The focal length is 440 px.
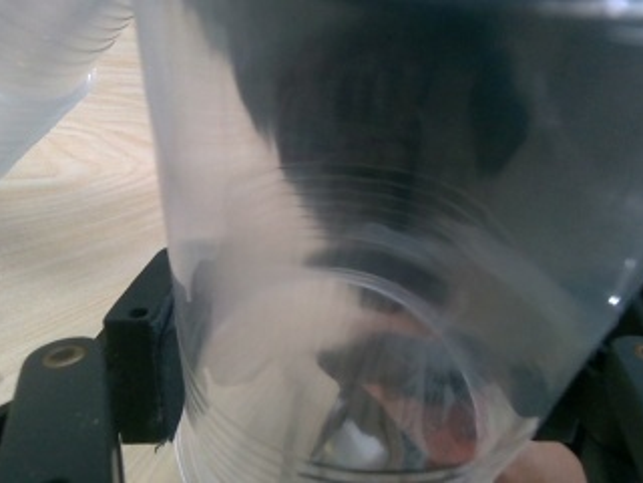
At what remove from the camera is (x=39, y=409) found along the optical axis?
0.053 m

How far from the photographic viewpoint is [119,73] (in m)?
0.318

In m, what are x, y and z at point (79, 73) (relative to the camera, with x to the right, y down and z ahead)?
(-0.069, -0.048, 0.119)

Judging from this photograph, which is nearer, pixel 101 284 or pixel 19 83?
pixel 19 83

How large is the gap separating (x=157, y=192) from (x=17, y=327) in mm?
142

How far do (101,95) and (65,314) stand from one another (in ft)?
0.549

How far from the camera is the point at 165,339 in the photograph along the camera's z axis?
0.073 meters

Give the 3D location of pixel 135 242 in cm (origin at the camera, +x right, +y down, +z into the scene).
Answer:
(-11.2, 0.1, 25.5)

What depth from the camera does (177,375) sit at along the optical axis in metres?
0.077

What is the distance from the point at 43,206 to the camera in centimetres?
20.7

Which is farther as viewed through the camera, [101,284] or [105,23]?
[101,284]

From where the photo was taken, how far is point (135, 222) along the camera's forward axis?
0.262 metres

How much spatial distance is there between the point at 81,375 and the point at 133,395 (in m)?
0.013

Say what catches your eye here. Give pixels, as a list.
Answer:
- single clear plastic cup [386, 262]

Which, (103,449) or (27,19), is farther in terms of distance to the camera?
(27,19)

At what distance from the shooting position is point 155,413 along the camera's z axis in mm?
71

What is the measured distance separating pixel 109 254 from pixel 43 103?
131 millimetres

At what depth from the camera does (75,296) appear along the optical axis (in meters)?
0.202
